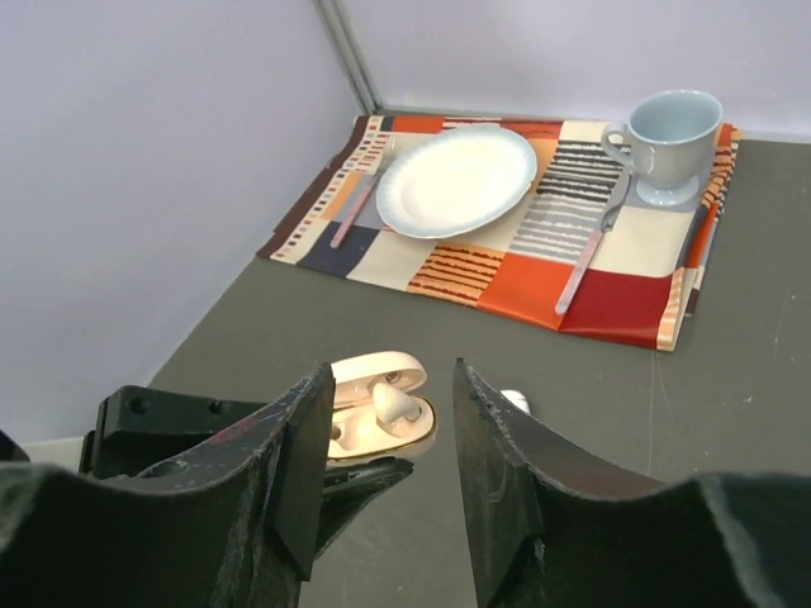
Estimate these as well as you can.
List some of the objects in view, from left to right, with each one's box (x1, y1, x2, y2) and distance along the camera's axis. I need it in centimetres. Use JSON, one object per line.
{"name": "colorful patterned placemat", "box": [257, 115, 740, 351], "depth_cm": 49.8}
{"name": "pink handled knife", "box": [331, 175, 381, 250], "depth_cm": 72.7}
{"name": "white earbud", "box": [373, 381, 422, 437], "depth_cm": 20.7}
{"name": "white plate", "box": [376, 124, 537, 239], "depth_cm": 66.1}
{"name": "pink handled knife", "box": [555, 170, 631, 315], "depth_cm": 57.8}
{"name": "light blue mug", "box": [601, 90, 722, 206], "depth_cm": 52.4}

